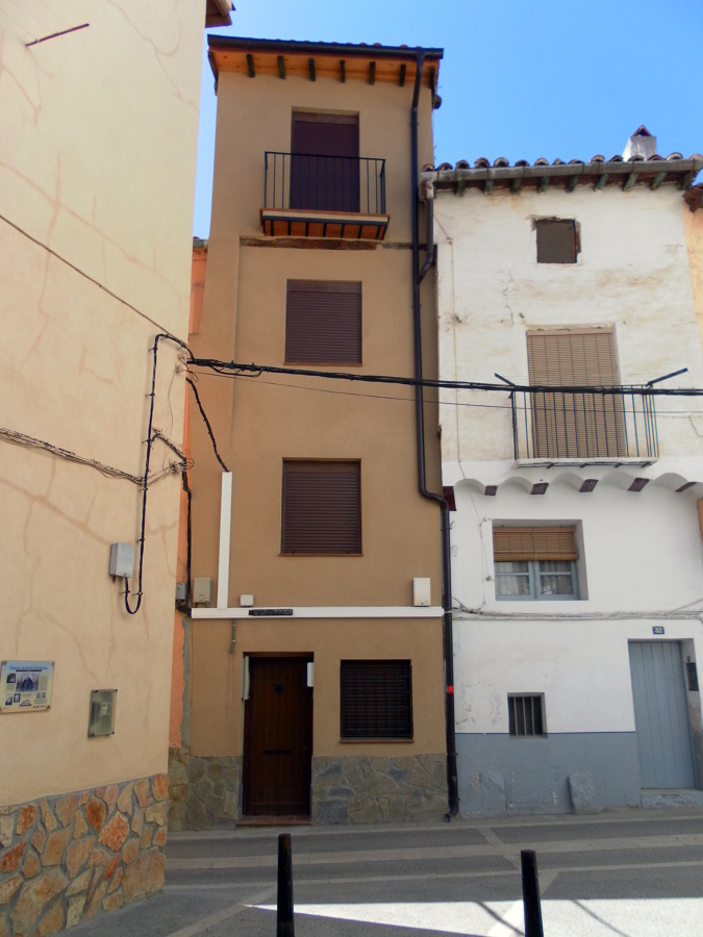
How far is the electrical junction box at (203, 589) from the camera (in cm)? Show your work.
Edges: (202, 576), (202, 605)
Real size ~ 38.1 cm
Size in the image = 605 - 576 = 29 px
Focal length ~ 760 px
Distance from the camera = focal length * real size / size in the image = 760 * 38.1 / 29 = 998.5 cm
